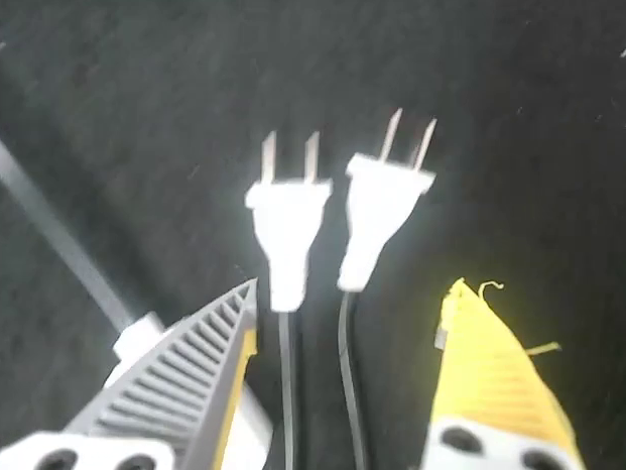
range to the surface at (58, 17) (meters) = 0.145
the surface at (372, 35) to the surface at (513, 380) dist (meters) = 0.103
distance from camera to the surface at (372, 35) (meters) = 0.139
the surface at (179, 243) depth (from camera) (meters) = 0.147
